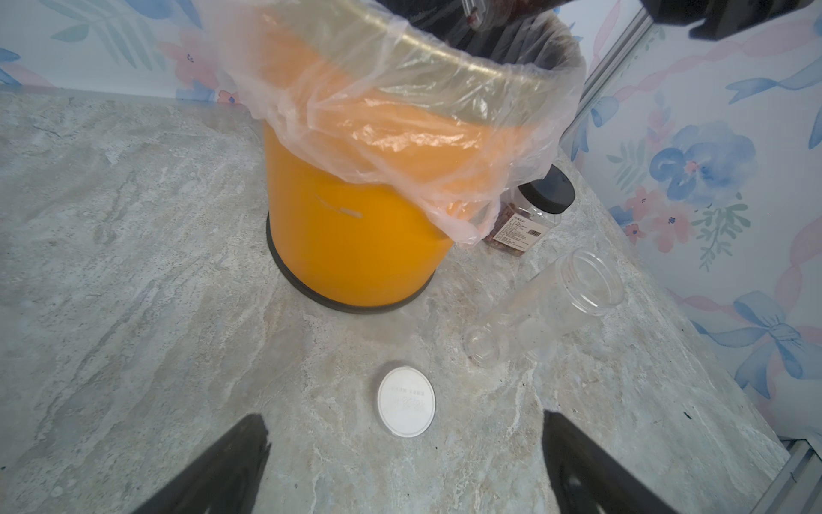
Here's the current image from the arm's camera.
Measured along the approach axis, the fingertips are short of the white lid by 13.8cm.
